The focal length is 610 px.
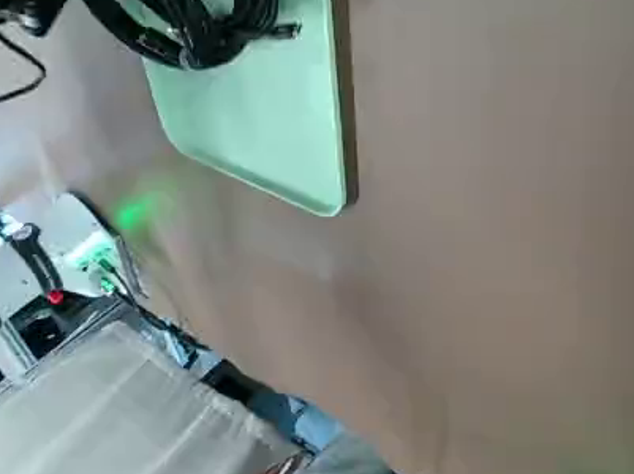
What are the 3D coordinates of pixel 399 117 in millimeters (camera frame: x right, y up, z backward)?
(63, 91, -482)

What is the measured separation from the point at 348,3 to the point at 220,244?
0.429m

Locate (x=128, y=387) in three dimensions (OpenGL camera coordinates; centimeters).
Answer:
(-56.2, -45.1, -177.5)

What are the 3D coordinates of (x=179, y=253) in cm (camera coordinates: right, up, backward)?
(-21.2, -2.6, -93.1)

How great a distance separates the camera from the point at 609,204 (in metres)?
0.407

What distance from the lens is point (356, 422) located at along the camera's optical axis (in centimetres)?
85.1

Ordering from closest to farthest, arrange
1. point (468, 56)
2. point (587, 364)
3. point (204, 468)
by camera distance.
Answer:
point (468, 56) → point (587, 364) → point (204, 468)

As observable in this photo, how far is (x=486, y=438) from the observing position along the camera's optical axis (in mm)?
655

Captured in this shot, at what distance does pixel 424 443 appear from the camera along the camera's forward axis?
753 mm

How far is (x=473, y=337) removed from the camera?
57.5cm

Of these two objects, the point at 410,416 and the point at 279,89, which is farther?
the point at 410,416

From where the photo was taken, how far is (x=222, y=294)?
90.6 centimetres

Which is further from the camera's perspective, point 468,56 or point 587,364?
point 587,364

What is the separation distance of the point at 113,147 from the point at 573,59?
66.2 centimetres

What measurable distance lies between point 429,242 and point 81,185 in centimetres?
72.2

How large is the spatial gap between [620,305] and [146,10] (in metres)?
0.493

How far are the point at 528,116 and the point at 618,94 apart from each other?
2.28 inches

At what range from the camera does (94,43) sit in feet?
2.399

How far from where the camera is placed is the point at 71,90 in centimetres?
84.9

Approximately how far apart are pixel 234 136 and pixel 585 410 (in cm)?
41.8

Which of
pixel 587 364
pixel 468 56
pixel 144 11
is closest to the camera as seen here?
pixel 468 56

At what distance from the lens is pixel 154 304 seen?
1.154m
